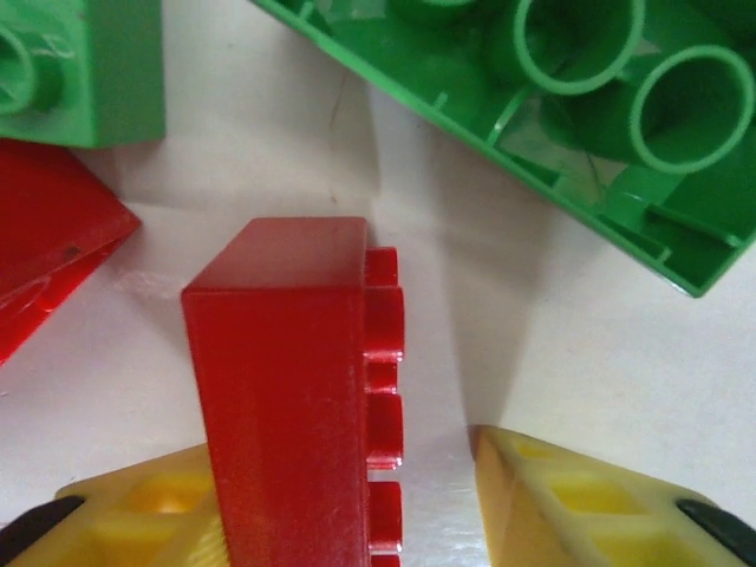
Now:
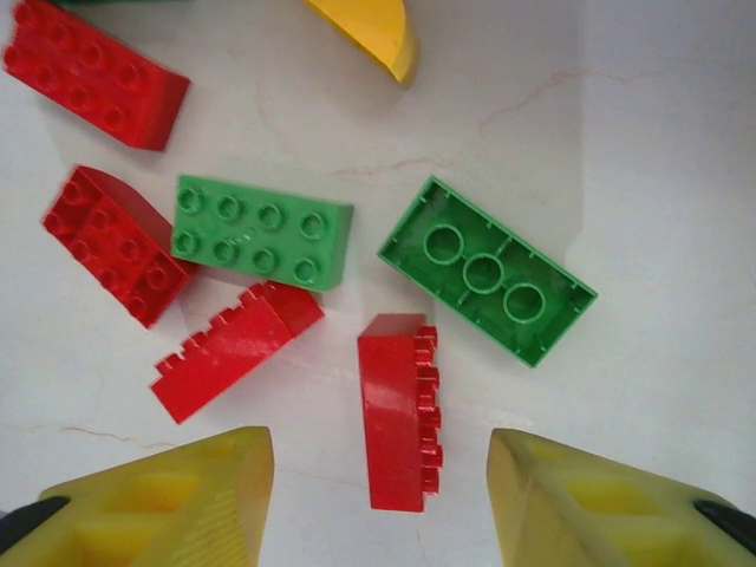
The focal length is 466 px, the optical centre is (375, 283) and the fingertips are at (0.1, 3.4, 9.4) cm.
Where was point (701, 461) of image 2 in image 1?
out of view
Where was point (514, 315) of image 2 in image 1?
[656, 155]
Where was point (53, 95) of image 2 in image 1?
out of view
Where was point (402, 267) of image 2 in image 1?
[336, 36]
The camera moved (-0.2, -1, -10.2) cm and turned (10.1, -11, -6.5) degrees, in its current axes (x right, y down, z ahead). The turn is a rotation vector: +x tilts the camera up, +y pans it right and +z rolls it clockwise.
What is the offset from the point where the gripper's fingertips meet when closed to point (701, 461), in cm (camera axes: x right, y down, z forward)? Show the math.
In image 1: out of view, so can't triangulate
Depth by eye ≈ 16.4 cm
Right of the camera = (x - centre x) · depth / focal length = (701 - 375) · 16.4 / 466 = 11.5 cm
Down from the camera = (y - centre y) · depth / focal length = (461 - 283) · 16.4 / 466 = 6.3 cm
Offset = (right, down, depth) - fingertips = (11.5, 6.3, 16.4) - (0.1, 3.4, 9.4) = (11.4, 2.9, 7.0) cm
Would the fingertips close on that exact spot? no
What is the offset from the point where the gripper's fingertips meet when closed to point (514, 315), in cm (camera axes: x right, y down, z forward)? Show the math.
In image 1: (656, 155)
Lens distortion: small
Without the rotation = (656, 155) rotated by (-10.1, 11, 6.5) degrees = (795, 269)
Disparity in x = 795 - 514 = 281 px
Pixels from centre = 795 - 375 = 420 px
Depth = (focal length · move right - pixels from centre · move ahead) / disparity = (466 · (-0.2) - 420 · (-10.2)) / 281 = (-93.2 - (-4284)) / 281 = 4190.8 / 281 = 14.9 cm
Right of the camera = (x - centre x) · depth / focal length = (514 - 375) · 14.9 / 466 = 4.4 cm
Down from the camera = (y - centre y) · depth / focal length = (315 - 283) · 14.9 / 466 = 1.0 cm
Offset = (right, down, depth) - fingertips = (4.4, 1.0, 14.9) - (0.1, 3.4, 9.4) = (4.3, -2.4, 5.5) cm
Would the fingertips close on that exact spot? no
